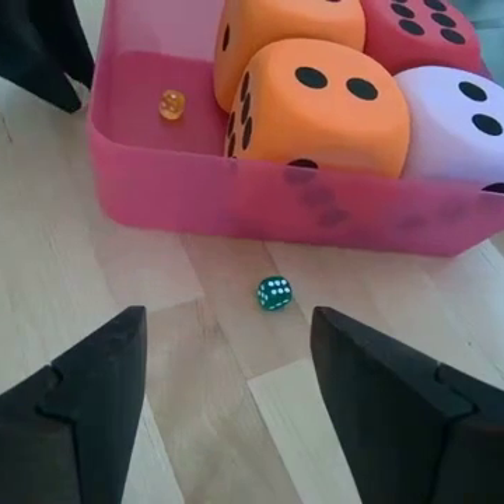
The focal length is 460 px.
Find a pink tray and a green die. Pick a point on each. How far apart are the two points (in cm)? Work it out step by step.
Pink tray: at (174, 188), depth ≈ 21.6 cm
Green die: at (273, 291), depth ≈ 23.3 cm
Difference in the image plane ≈ 7.1 cm
Depth difference = 23.3 − 21.6 = 1.7 cm
Total distance = √(difference in the image plane² + depth difference²) = √(7.1² + 1.7²) = 7.3 cm
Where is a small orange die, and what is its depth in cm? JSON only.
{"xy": [171, 109], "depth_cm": 30.1}
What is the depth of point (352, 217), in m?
0.237
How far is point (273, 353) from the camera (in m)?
0.227
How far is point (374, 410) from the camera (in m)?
0.078
